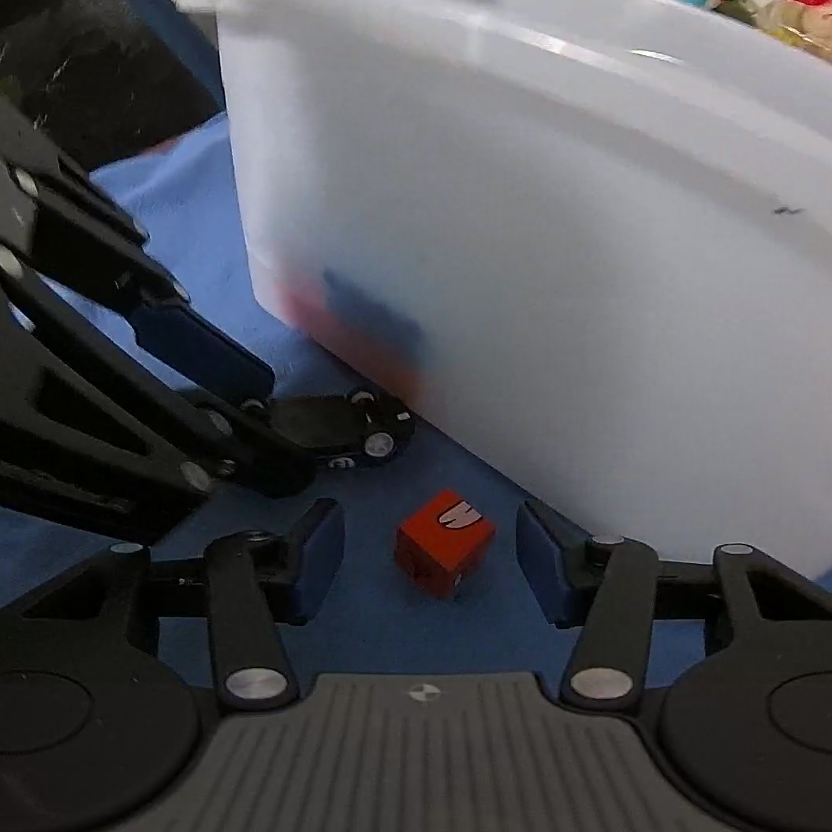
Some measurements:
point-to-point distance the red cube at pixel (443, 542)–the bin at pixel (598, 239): 0.087 m.
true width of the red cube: 0.023 m.
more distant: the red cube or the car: The car.
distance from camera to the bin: 0.110 m.
